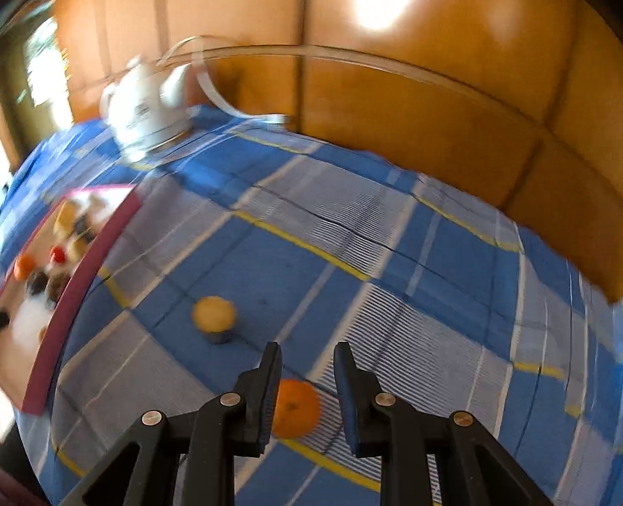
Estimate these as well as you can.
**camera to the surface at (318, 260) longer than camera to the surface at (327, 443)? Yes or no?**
yes

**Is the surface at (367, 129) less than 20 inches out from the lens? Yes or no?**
yes

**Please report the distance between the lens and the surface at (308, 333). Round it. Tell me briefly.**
I'd say 8 inches.

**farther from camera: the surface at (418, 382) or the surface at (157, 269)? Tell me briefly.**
The surface at (157, 269).

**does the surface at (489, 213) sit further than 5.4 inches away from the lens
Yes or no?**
yes

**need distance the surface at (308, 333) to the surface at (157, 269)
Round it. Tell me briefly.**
~6 inches

